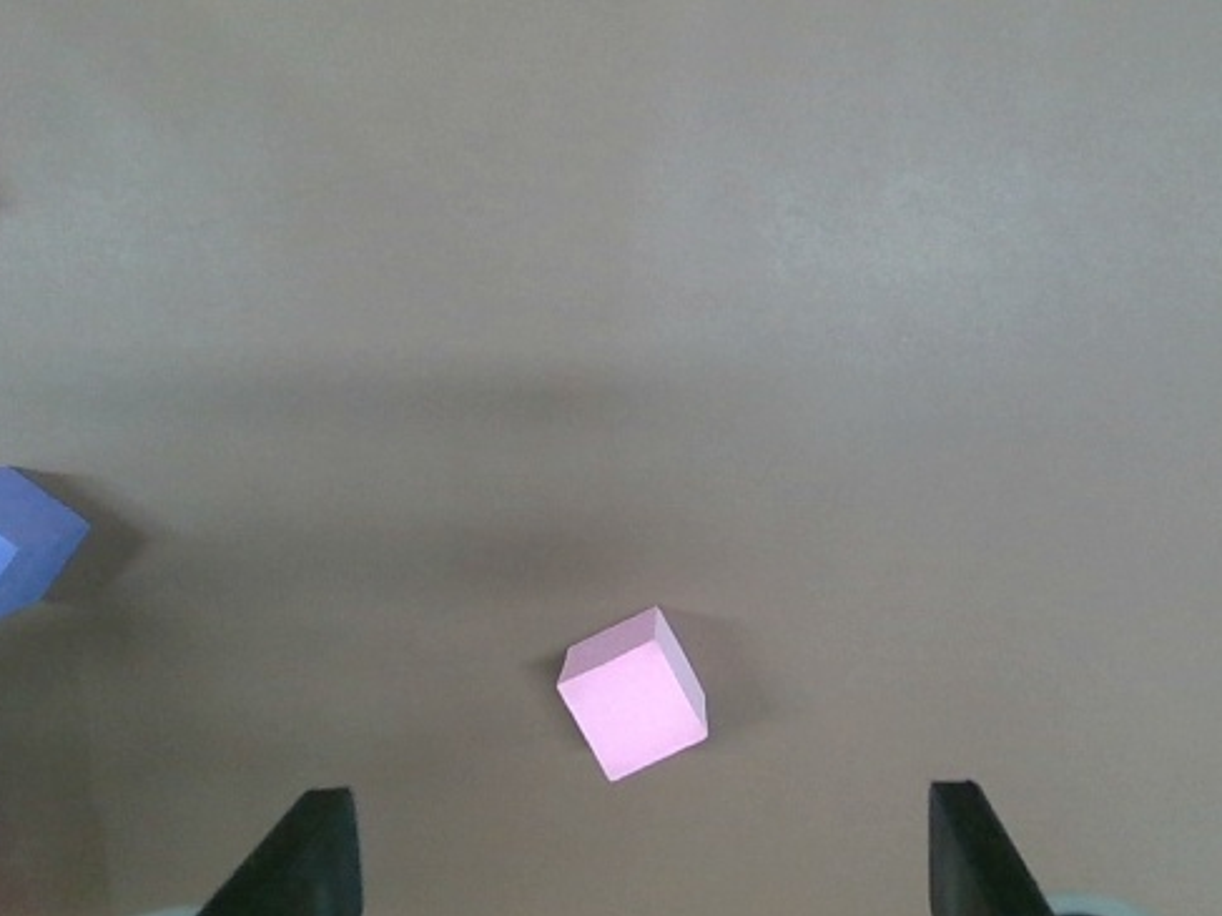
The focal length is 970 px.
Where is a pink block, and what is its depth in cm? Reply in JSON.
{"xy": [631, 688], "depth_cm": 51.6}
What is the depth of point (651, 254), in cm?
54.4
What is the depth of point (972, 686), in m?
0.577
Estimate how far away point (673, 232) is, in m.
0.542
